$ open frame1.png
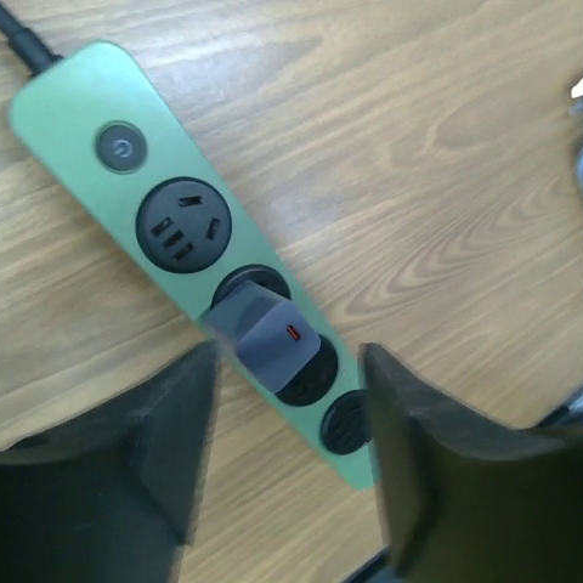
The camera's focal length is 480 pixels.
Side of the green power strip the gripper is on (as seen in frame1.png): right
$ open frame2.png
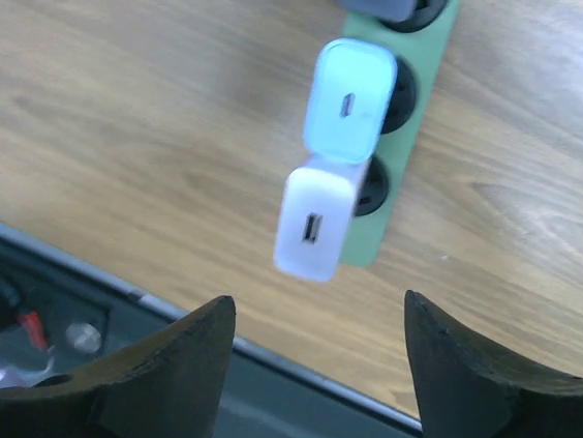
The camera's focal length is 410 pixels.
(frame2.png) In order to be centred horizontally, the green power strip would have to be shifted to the left.
